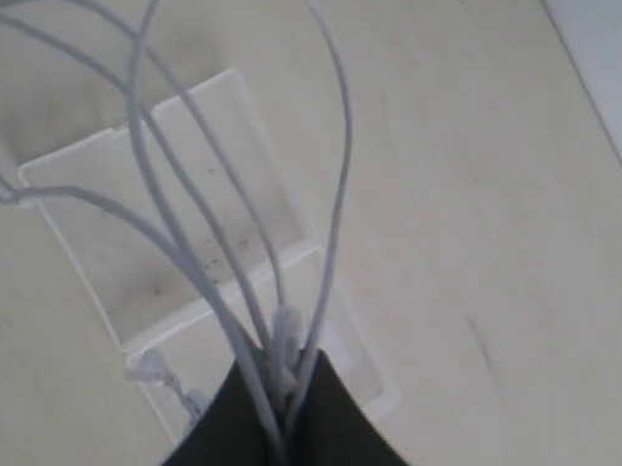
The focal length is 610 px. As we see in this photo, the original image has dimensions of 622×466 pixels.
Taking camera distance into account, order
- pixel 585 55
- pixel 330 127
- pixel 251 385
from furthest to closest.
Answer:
pixel 585 55 → pixel 330 127 → pixel 251 385

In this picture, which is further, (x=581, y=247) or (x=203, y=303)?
(x=581, y=247)

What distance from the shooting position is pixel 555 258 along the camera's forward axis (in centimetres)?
36.9

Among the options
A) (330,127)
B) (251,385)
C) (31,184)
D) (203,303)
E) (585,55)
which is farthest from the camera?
(585,55)

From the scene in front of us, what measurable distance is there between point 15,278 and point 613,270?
33.6cm

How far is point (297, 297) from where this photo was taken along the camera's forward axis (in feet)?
1.023

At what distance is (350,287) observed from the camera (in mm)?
324

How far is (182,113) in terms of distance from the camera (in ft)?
0.967

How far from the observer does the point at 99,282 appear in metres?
0.281

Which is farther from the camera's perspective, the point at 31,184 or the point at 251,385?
the point at 31,184

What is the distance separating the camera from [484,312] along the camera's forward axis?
0.351 meters

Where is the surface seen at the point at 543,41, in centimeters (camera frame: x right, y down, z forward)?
(13.7, -11.3, 37.0)

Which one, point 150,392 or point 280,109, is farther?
point 280,109

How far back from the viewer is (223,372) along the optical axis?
299 millimetres

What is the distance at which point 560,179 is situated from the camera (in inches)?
14.63

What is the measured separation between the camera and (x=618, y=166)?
0.386 meters

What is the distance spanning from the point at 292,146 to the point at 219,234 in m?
0.060

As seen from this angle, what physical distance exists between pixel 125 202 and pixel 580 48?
27.3 cm

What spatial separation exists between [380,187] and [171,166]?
0.369 ft

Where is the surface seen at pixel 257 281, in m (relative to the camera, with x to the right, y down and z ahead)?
(-0.027, 0.024, 0.305)

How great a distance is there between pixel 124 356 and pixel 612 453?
0.962 ft

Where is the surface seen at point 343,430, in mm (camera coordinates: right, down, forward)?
(4, 28, 86)

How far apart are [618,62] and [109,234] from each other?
28.8 cm
